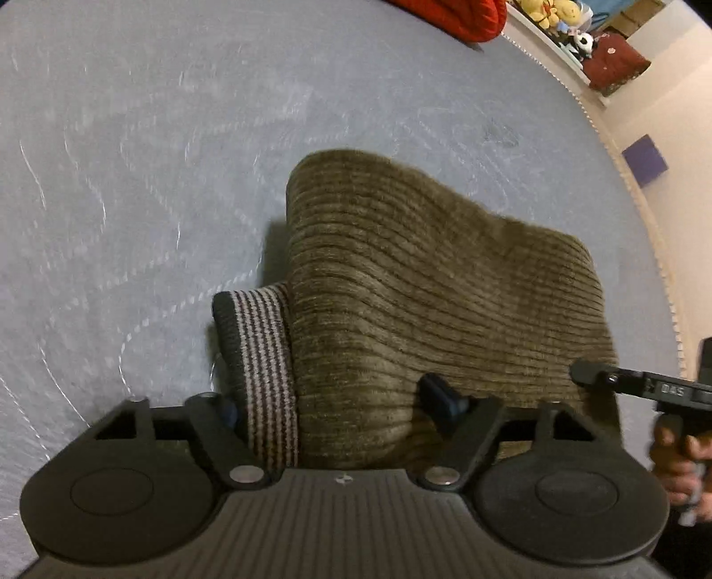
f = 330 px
Q1. Work out how far the surface at column 198, row 432 is from the surface at column 139, row 376. Answer in a sentence.
A1. The estimated distance from the surface at column 139, row 376 to the surface at column 198, row 432 is 11.0 cm.

Q2. Work out how far the surface at column 537, row 102 is from the surface at column 192, row 216. Answer in a sentence.
A2. The estimated distance from the surface at column 192, row 216 to the surface at column 537, row 102 is 94.0 cm.

Q3. Work out how far the surface at column 630, row 259 is from the surface at column 160, row 453. Answer in a sentence.
A3. The estimated distance from the surface at column 160, row 453 to the surface at column 630, row 259 is 92.8 cm.

Q4. the surface at column 192, row 216 vs the surface at column 537, row 102, which is further away
Answer in a sentence.
A4. From the camera's viewpoint, the farther of the surface at column 192, row 216 and the surface at column 537, row 102 is the surface at column 537, row 102.

Q5. What's the distance to the surface at column 630, row 259 from the camera position? Answer in a sentence.
A5. The range from the camera to the surface at column 630, row 259 is 59.5 cm.

Q6. Find the distance between the surface at column 160, row 453 and the camera. Answer in a sentence.
A6. From where the picture was taken, the surface at column 160, row 453 is about 6.1 cm away.

Q7. The surface at column 198, row 432 or the surface at column 139, row 376, which one's closer? Answer in a sentence.
A7. Between the surface at column 139, row 376 and the surface at column 198, row 432, the one that comes first in depth is the surface at column 198, row 432.

Q8. Tell me how far into the scene the surface at column 70, row 231 sits, measured from the camera. Answer in a sentence.
A8. The camera sees the surface at column 70, row 231 at a depth of 15.9 cm.

